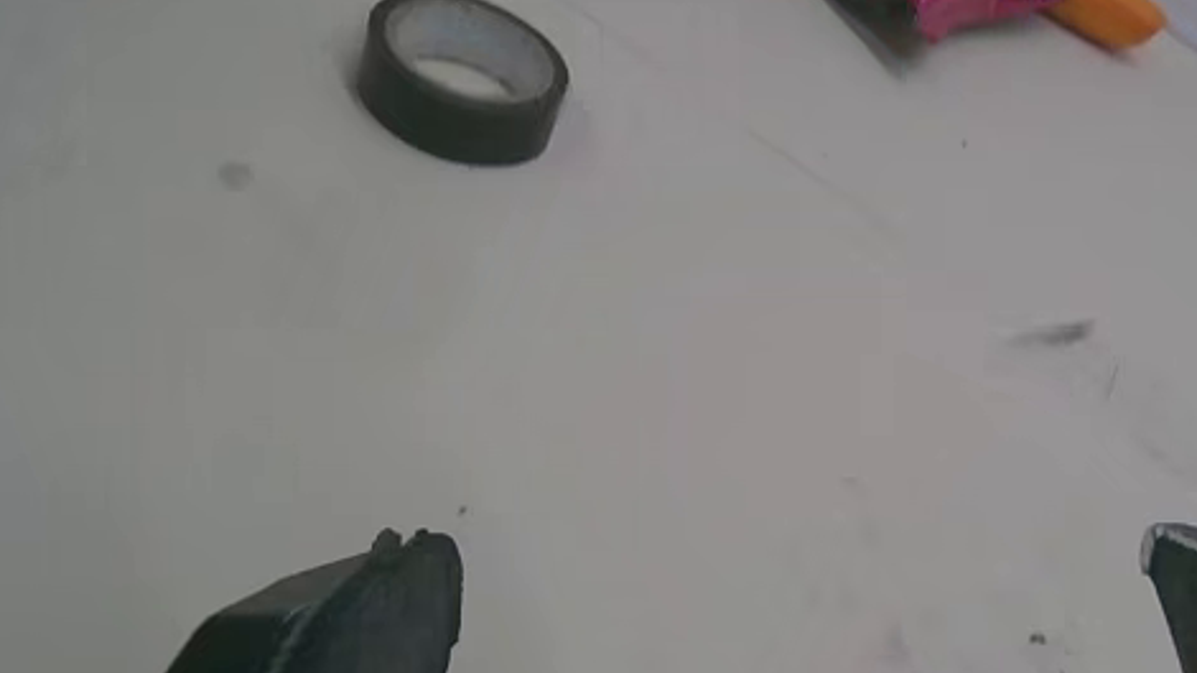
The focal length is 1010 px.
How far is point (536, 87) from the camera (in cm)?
27.0
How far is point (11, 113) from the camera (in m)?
0.202
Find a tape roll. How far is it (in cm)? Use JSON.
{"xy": [464, 80], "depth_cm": 26.7}
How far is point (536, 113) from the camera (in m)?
0.255
